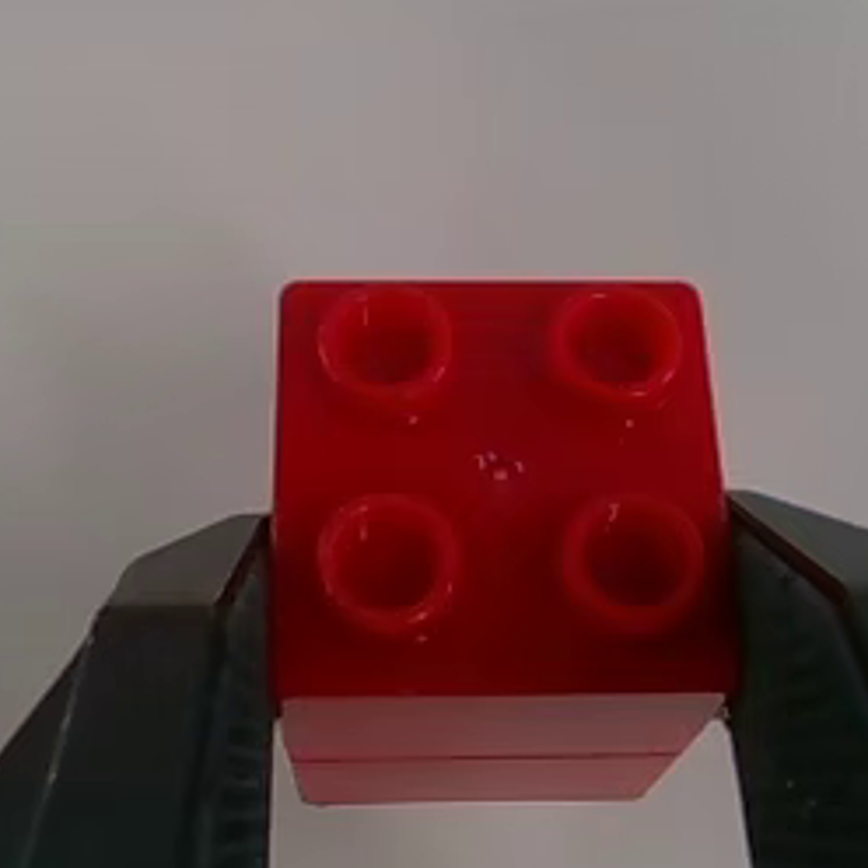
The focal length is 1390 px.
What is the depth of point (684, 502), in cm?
9.2
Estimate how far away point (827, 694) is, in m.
0.073
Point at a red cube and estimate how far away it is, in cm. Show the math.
Pixel: (502, 544)
Opposite edges: (274, 542), (726, 542)
Span in pixels = 726 - 274 = 452 px
Physical span ≈ 3.0 cm
Distance = focal length × physical span / span in pixels = 1390 × 3.0 / 452 = 9.2 cm
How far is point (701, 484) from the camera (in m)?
0.093
